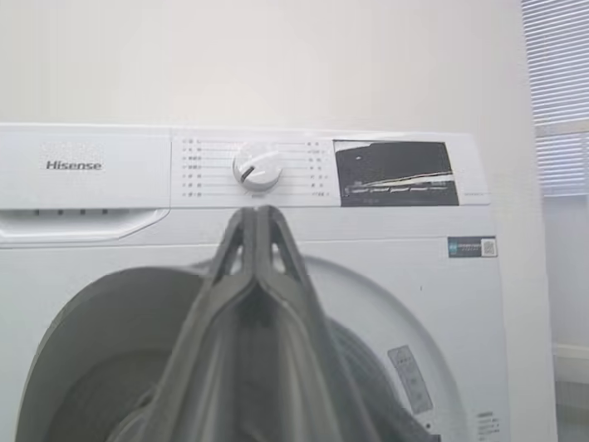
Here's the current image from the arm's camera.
How much distance lies between the surface at <562, 130> and the surface at <341, 313>, point to point?

It comes to 156.9 centimeters.

What depth would a depth sensor at the camera report for the surface at <341, 313>?

That's 49.2 centimeters.

What depth would a depth sensor at the camera report for the surface at <562, 130>?

Around 161.0 centimeters.

How far into the scene is the surface at <0, 301>, counting from the camera?

Close to 39.9 centimeters.

Is the gap between the camera and the surface at <189, 245> smaller than 100 centimeters? (yes/no)

yes

what is distance of the surface at <118, 159> to the camera

Somewhere near 44.3 centimeters.

